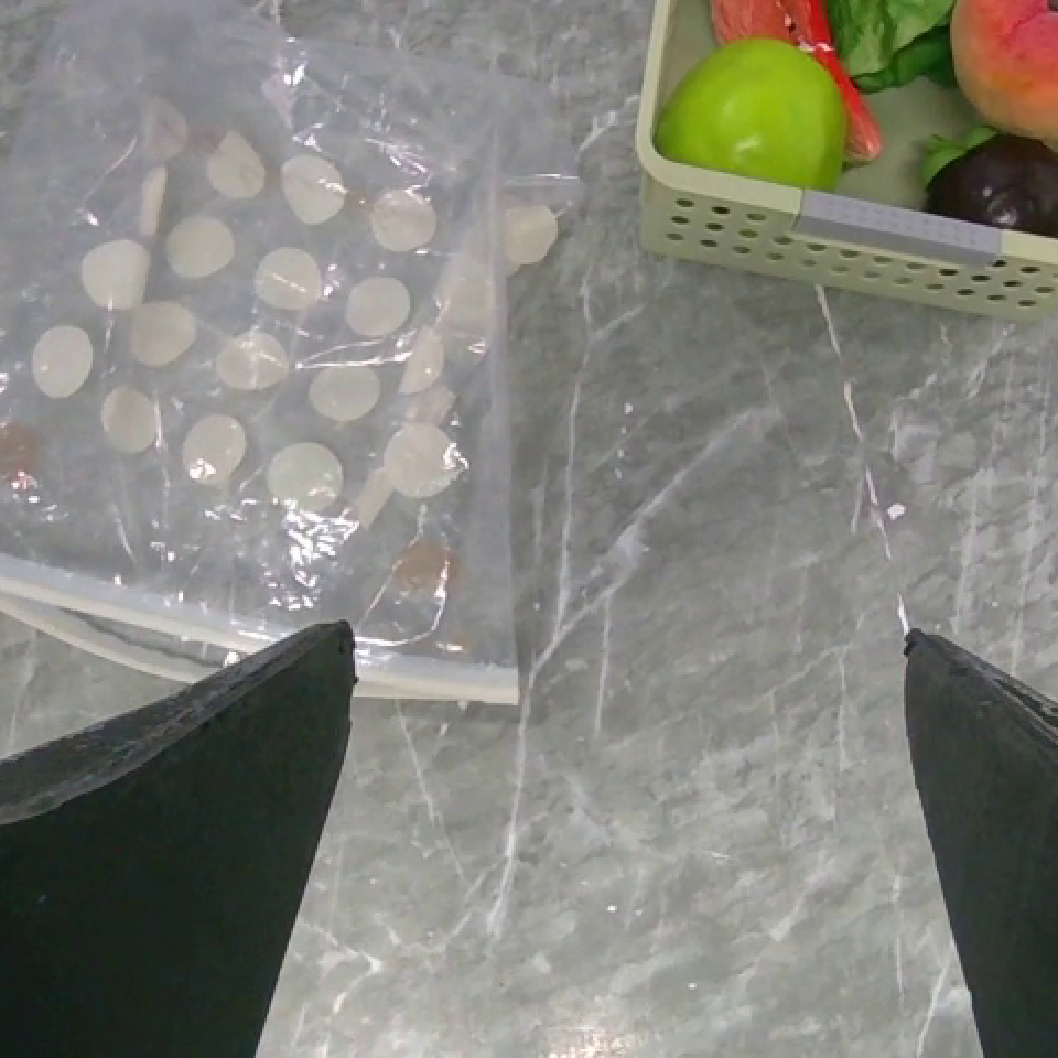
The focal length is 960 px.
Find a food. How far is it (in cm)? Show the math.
Pixel: (754, 120)
Opposite edges: (675, 90), (846, 126)
Size in the image = sqrt((846 - 675)^2 + (126 - 90)^2) = 175 px
Actual size: about 7.0 cm
Depth = focal length * actual size / size in the image = 960 * 7.0 / 175 = 38.4 cm
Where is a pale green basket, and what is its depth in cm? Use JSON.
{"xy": [851, 241], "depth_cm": 37.4}
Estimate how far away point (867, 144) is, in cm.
40.7
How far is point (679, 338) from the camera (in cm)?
43.1
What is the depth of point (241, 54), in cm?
43.1
